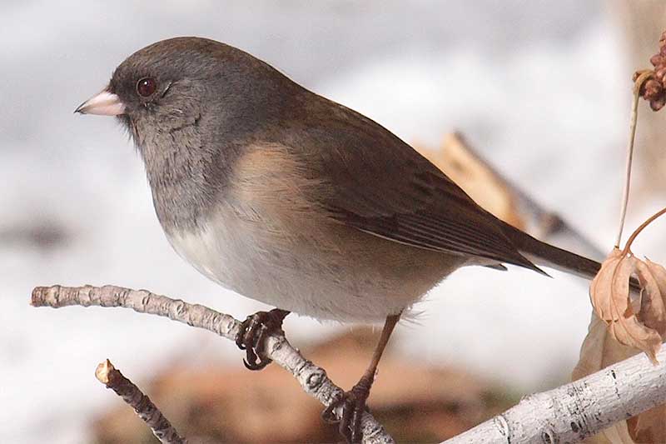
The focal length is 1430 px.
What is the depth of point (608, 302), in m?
0.27
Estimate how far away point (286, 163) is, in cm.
34.1
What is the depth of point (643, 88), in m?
0.27
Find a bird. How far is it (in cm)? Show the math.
Position in the image: (300, 199)
Edges: (105, 87), (592, 274)
Size in the image = √((592 − 105)² + (274 − 87)²) = 522 px
Physical size ≈ 12.8 cm
Depth = focal length × physical size / size in the image = 1430 × 12.8 / 522 = 35.1 cm
